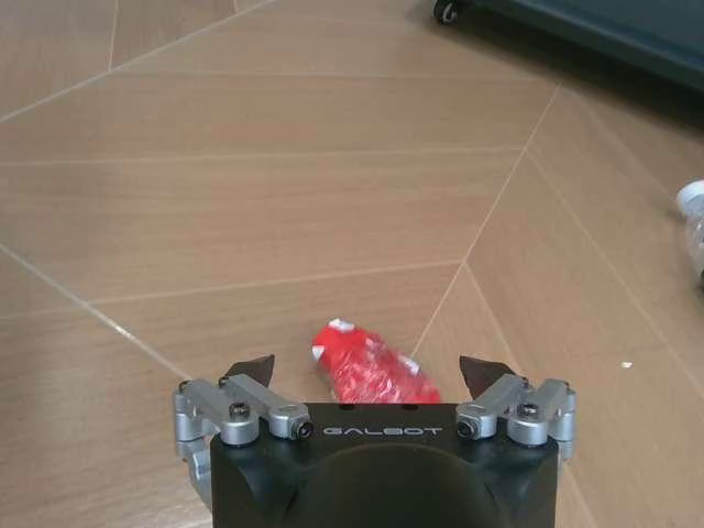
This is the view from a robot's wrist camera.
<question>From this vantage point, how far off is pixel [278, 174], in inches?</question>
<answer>15 inches</answer>
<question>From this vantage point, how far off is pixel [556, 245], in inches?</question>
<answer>16 inches</answer>
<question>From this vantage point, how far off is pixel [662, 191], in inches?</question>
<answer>19 inches</answer>
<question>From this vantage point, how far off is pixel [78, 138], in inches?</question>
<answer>15 inches</answer>
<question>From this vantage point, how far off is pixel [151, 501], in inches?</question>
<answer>9 inches</answer>
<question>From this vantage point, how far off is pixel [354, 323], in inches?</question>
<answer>12 inches</answer>
